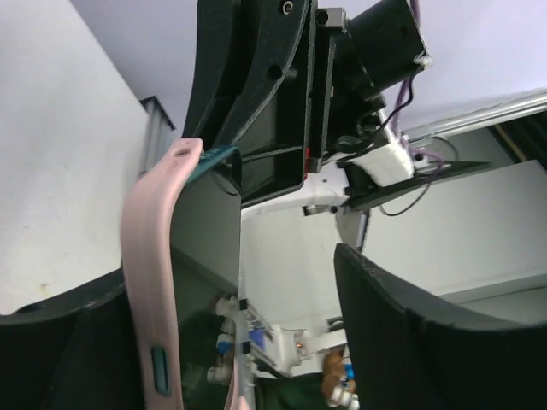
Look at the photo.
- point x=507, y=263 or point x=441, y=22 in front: point x=441, y=22
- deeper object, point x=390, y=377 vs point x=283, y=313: point x=283, y=313
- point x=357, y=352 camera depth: 0.12 meters
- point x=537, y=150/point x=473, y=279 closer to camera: point x=473, y=279
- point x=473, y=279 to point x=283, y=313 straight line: 1.33 meters
